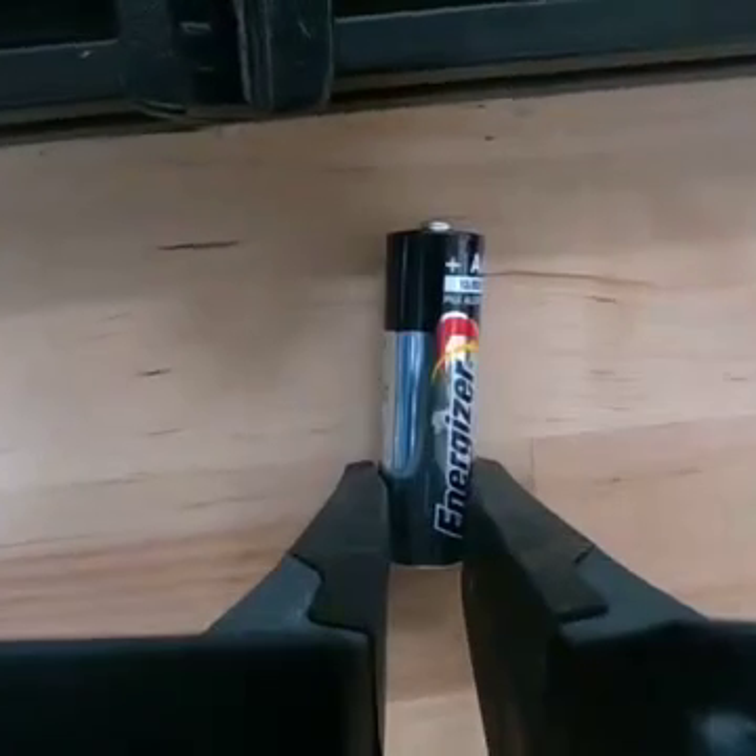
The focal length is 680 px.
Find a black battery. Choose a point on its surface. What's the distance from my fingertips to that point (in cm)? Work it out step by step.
Where the fingertips would meet: pixel (422, 494), depth ≈ 10.9 cm
Black battery: pixel (433, 379), depth ≈ 9.3 cm
Forward = object depth - fingertip depth = 9.3 - 10.9 = -1.6 cm
Right of the fingertips ≈ 0.0 cm
Down from the fingertips ≈ -1.8 cm
Total distance = √(forward² + right² + down²) = √((-1.6)² + 0.0² + (-1.8)²) = 2.4 cm
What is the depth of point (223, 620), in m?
0.060
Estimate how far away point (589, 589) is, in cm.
6.6
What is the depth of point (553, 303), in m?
0.102
